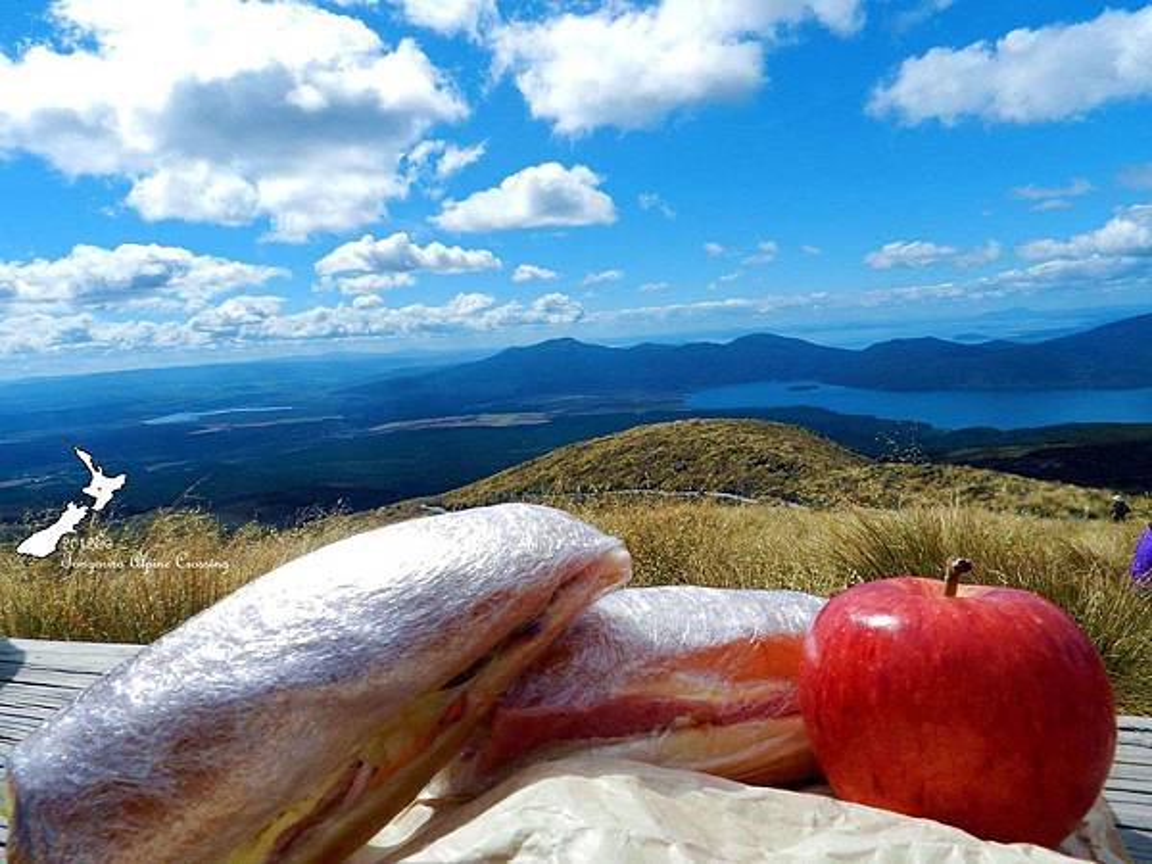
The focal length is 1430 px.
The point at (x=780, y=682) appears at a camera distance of 37cm.
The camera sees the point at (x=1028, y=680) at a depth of 33cm.
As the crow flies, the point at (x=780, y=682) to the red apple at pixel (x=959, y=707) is 6cm.
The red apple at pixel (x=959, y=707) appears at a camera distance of 33cm.
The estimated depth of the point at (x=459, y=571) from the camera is 32cm.
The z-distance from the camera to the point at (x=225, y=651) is 30cm.
